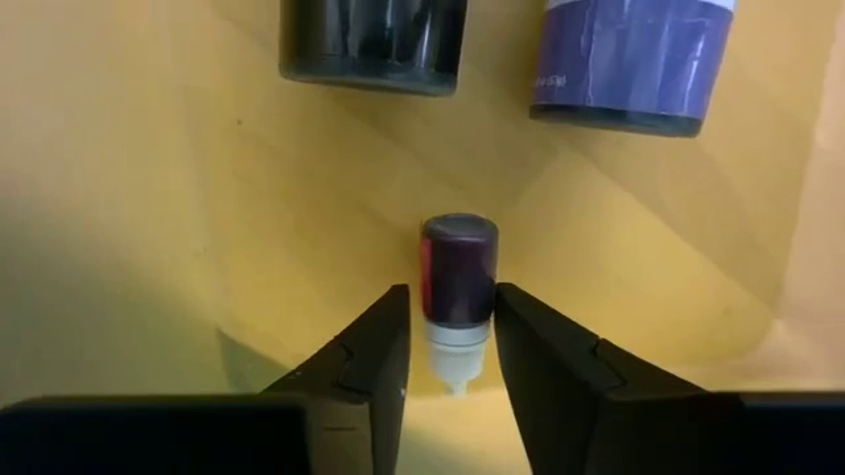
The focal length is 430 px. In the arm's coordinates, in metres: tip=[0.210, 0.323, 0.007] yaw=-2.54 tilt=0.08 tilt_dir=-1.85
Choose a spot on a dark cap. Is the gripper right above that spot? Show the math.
Dark cap: at (458, 269)
Where the gripper would land: (463, 311)
Gap right in the picture ≈ -0.003 m
Gap up in the picture ≈ 0.014 m
Picture right, in the arm's axes = (cos(yaw), sin(yaw)) = (cos(-2.54), sin(-2.54)) = (-0.824, -0.566)
Picture up, in the arm's axes = (-sin(yaw), cos(yaw)) = (0.566, -0.824)
Move = gap right · picture right + gap up · picture up = -0.003 · (-0.824, -0.566) + 0.014 · (0.566, -0.824) = (0.010, -0.010) m
New position = tip + move = (0.210, 0.323) + (0.010, -0.010) = (0.220, 0.313) m
Distance to move = √(0.010² + (-0.010)²) = 0.014 m
Lined up (within 0.02 m)? 0.014 < 0.02, so yes
